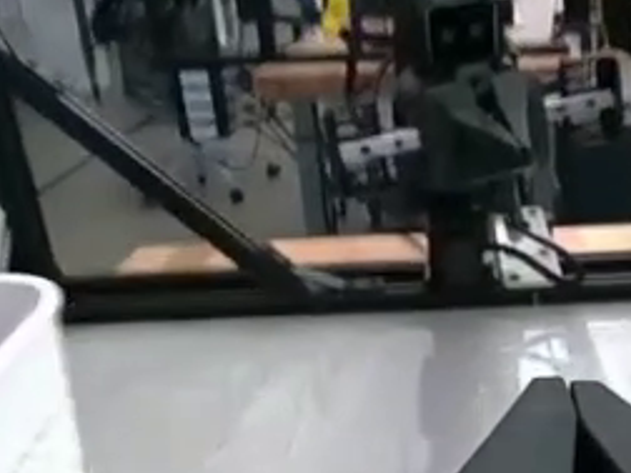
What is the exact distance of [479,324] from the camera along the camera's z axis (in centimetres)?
64.1

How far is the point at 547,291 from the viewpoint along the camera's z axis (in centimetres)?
65.3

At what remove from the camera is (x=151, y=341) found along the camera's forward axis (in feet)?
2.25

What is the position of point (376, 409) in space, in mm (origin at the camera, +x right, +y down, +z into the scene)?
(42, 116, 544)

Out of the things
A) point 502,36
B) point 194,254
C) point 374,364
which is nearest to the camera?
point 502,36

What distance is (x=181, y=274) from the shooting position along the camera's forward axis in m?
0.77

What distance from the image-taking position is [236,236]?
2.261 ft

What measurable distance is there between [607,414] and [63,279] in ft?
2.38

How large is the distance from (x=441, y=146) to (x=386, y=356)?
0.654 feet

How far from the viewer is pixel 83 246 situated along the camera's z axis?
0.87 metres

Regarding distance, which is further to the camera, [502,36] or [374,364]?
[374,364]

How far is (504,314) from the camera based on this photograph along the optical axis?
25.59 inches

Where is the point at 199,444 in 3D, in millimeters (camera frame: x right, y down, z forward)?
(-71, 133, 536)

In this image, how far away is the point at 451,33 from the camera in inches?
19.38

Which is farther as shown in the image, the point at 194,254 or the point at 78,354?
the point at 194,254

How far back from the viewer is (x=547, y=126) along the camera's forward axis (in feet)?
1.61

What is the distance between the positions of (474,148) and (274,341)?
0.27 meters

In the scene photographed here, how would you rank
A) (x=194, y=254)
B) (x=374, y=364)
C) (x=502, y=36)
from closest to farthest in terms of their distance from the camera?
(x=502, y=36), (x=374, y=364), (x=194, y=254)

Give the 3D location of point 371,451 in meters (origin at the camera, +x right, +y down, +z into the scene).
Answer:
(0.036, 0.134, 0.502)

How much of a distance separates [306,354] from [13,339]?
41.8cm

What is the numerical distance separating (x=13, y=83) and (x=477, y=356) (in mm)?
402

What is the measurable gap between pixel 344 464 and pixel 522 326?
210mm
